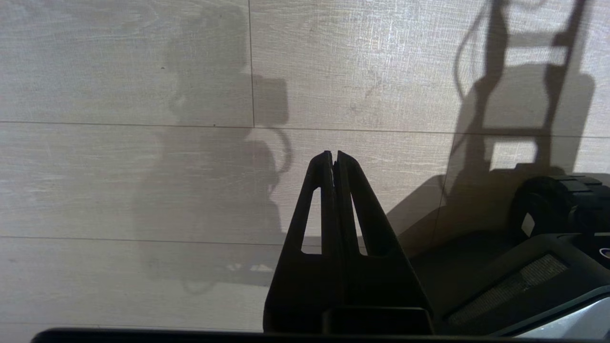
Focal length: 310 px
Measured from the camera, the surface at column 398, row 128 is 17 in away.
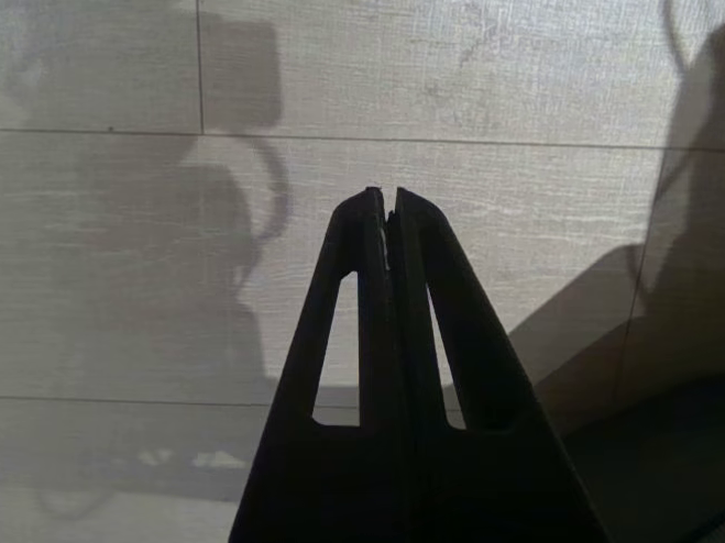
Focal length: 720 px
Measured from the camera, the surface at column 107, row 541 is 22 in away.
